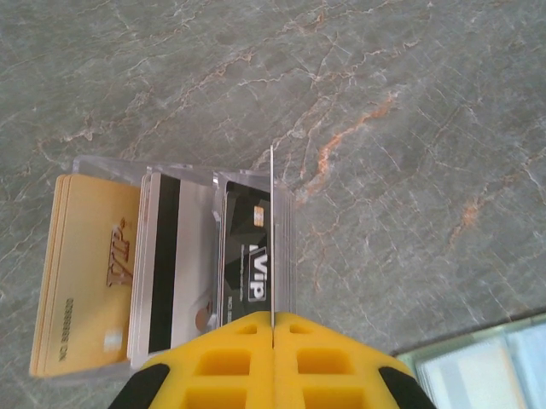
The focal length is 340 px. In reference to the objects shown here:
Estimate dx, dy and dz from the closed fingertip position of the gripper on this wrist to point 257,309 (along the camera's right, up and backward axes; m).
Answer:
(-0.008, -0.023, -0.091)

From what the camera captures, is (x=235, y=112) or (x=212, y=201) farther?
(x=235, y=112)

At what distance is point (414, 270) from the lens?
22.9 centimetres

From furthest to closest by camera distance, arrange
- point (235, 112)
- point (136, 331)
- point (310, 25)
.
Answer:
point (310, 25) → point (235, 112) → point (136, 331)

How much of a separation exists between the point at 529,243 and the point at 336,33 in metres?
0.212

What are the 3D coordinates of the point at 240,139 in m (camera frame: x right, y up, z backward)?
(-0.020, 0.046, -0.236)

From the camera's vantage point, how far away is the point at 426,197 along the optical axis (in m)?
0.240

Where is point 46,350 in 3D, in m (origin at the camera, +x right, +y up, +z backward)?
(-0.091, -0.059, -0.135)

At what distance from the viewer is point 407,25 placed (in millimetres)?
269

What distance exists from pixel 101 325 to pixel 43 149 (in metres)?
0.138

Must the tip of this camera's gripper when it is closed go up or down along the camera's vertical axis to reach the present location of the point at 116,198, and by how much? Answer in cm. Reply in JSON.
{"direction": "up", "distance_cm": 3.8}

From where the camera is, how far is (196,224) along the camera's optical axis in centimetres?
18.0

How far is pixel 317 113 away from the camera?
24.6cm

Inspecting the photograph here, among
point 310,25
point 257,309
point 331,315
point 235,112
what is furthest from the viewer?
point 310,25

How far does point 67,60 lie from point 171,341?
208 millimetres

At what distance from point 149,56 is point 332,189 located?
163 mm

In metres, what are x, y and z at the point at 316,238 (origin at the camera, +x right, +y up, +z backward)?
(0.032, -0.022, -0.227)

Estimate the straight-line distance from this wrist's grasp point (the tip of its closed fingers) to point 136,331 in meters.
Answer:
0.086

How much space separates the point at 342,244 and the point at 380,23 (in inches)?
7.13

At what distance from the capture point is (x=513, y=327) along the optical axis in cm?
22.4

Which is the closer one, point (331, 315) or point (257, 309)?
point (257, 309)

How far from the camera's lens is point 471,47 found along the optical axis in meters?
0.270

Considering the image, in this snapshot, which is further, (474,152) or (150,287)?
(474,152)

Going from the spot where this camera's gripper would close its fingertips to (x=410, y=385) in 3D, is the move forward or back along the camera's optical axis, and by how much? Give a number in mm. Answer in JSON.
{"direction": "back", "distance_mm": 36}

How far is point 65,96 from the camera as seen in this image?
231mm

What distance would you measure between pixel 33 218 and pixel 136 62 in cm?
12.7

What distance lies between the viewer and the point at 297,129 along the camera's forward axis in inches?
9.51
